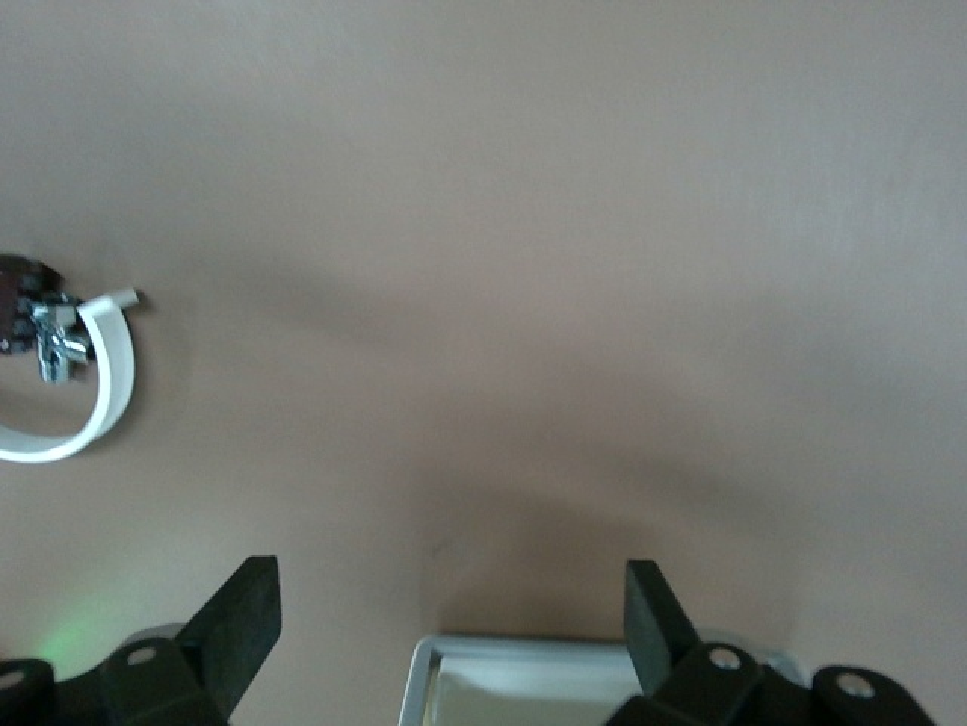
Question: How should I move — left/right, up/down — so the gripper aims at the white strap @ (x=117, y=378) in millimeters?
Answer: Translate 235 millimeters to the left and 37 millimeters up.

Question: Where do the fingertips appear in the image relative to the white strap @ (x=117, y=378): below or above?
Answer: In the image, the fingertips are below the white strap @ (x=117, y=378).

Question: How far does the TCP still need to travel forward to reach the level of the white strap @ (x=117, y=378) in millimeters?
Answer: About 223 millimeters, forward only.

